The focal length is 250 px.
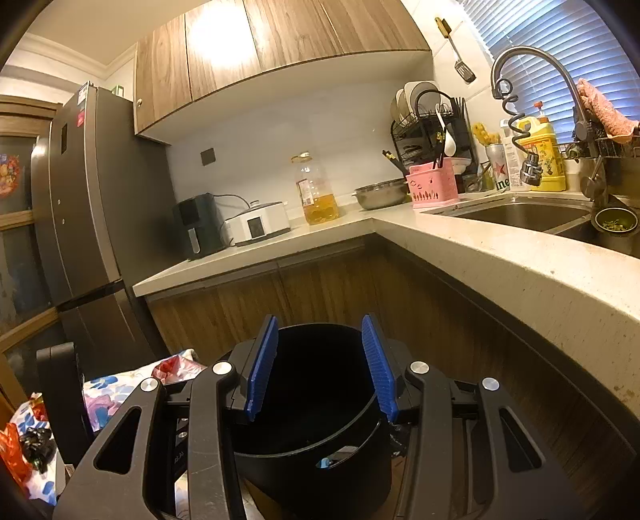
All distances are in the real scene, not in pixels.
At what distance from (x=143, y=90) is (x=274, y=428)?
5.010 feet

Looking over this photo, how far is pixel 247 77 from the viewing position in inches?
32.66

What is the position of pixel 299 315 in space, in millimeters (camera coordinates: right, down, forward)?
(-67, 185, 845)

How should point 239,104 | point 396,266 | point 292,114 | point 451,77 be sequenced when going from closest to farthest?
point 396,266 → point 451,77 → point 239,104 → point 292,114

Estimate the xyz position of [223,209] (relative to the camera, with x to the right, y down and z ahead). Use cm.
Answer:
(-53.3, -29.1, 129.7)

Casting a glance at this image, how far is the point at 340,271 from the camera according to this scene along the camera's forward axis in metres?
0.811

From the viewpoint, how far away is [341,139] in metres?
1.227

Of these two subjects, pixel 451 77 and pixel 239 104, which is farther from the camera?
pixel 239 104

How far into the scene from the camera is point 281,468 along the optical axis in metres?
0.142

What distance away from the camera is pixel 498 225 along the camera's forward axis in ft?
0.897

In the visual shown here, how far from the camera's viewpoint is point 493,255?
0.178m

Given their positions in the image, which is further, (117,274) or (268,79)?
(268,79)

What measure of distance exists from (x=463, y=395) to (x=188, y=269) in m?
0.901

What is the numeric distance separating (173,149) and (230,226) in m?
0.751

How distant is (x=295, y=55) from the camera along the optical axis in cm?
80.5

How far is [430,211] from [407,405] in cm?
64.1

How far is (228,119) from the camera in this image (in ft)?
3.925

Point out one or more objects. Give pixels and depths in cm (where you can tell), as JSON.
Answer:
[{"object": "L-shaped counter", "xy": [480, 256], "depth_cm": 20.0}, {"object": "oil bottle", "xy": [316, 192], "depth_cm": 107.9}, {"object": "fridge", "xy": [80, 200]}, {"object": "faucet", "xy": [572, 83]}, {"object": "sink", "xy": [520, 216], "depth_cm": 53.5}, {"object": "cloth", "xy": [108, 384]}]
